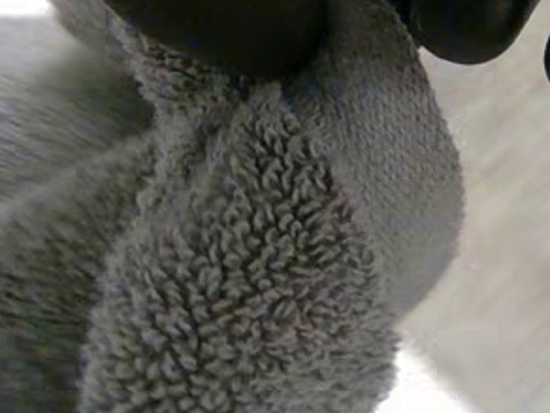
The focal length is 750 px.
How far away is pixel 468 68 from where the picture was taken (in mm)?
686

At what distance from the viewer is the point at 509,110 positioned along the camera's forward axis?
67.1cm

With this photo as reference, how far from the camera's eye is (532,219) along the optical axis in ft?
2.22

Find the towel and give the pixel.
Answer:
[210,366]

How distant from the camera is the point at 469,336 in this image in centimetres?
72.1

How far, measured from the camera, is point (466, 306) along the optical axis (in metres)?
0.72

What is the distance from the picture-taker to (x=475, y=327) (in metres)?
0.72

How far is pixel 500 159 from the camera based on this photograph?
0.68 m
